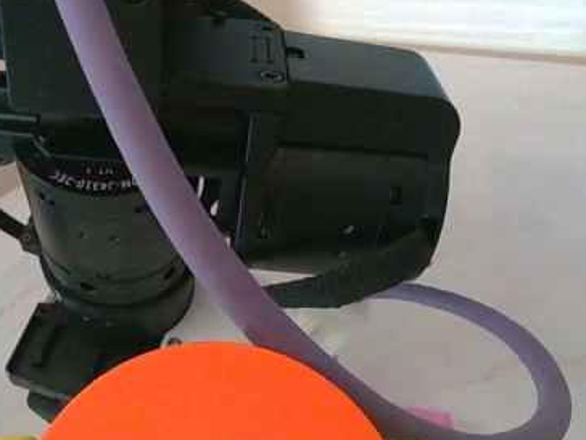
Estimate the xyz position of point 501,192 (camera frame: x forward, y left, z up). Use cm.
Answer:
(49.1, -15.1, 1.9)

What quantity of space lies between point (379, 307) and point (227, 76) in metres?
0.284

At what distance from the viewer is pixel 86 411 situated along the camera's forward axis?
7.7cm

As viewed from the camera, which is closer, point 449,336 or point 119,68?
point 119,68

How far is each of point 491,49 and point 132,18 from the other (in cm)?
60.7

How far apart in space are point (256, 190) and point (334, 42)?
0.165 feet

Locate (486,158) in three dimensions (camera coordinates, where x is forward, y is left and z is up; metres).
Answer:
(0.529, -0.152, 0.048)

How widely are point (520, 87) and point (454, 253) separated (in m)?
0.233

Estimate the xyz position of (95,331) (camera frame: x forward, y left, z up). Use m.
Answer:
(0.231, 0.074, -0.042)

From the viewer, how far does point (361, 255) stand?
0.192 m

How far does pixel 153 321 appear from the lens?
23.1cm

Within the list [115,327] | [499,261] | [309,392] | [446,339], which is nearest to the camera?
[309,392]

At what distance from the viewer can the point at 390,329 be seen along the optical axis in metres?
0.405

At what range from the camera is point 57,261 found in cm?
19.8

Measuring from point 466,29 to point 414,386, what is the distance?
0.450m

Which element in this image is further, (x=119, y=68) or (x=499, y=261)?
(x=499, y=261)

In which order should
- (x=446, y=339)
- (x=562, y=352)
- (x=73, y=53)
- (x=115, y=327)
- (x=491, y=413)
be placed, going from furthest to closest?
(x=446, y=339), (x=562, y=352), (x=491, y=413), (x=115, y=327), (x=73, y=53)

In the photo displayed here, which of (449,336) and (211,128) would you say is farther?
(449,336)

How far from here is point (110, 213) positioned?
17.1 cm

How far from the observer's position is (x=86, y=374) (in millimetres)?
236

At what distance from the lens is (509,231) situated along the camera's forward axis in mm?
454

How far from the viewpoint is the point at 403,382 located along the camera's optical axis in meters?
0.370

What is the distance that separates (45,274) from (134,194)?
0.243ft
